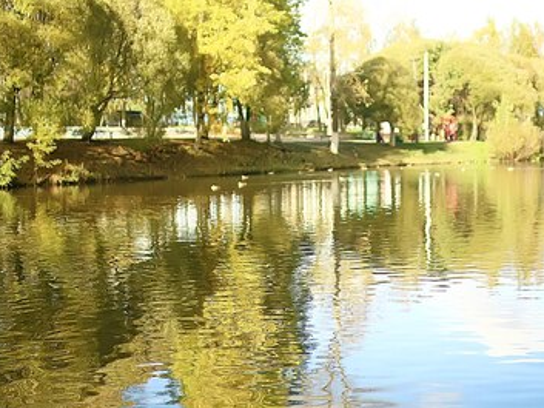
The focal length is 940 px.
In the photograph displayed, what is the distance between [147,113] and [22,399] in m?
46.2

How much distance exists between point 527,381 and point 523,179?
143 feet

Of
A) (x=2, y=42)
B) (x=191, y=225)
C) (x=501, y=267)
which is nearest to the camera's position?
(x=501, y=267)

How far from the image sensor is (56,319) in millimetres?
14384

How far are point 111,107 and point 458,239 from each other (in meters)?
37.7

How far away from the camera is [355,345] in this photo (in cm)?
1201

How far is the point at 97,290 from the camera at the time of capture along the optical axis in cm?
1686

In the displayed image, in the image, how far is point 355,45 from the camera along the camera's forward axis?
255ft

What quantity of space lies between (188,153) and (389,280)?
149ft

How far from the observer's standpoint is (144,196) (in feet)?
138

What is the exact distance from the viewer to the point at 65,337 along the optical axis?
13.0 metres

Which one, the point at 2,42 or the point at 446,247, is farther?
the point at 2,42

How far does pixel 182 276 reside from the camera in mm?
18311

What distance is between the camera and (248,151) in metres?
66.4

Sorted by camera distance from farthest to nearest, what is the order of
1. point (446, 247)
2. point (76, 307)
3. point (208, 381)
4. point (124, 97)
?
point (124, 97) → point (446, 247) → point (76, 307) → point (208, 381)

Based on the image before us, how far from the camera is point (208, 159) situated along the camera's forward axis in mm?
62016

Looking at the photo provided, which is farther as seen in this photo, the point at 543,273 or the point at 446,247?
the point at 446,247

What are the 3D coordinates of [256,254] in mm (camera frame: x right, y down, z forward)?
(-342, 1150, 21341)

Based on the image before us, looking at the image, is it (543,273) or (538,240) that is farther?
(538,240)

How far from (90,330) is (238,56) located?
46.2 metres

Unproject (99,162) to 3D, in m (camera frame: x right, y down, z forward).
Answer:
(-9.80, -2.38, 54.59)

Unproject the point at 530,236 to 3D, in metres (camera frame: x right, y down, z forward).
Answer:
(6.54, 0.82, 23.27)

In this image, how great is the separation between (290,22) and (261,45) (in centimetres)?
368
